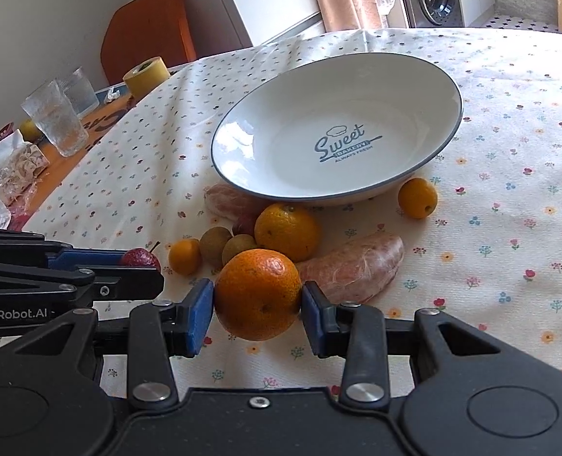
<question>what is distance of point x=505, y=52 to the camera
I need it in cm. No need to be exact. Say it as you would aloud.</question>
<answer>Thirty-two centimetres.</answer>
<question>From the camera's viewpoint, is point x=456, y=208 closer in than point x=57, y=303? Yes or no?</question>
<answer>No.</answer>
<question>Depth estimate for point x=115, y=187, please. I need it in cm. No need to be exact. Say it as you would aloud.</question>
<answer>Thirty-eight centimetres.</answer>
<question>Give me the range from the camera to point x=238, y=304. I need it in cm. No need to be exact. Say it as you would aloud.</question>
<answer>Thirteen centimetres.</answer>
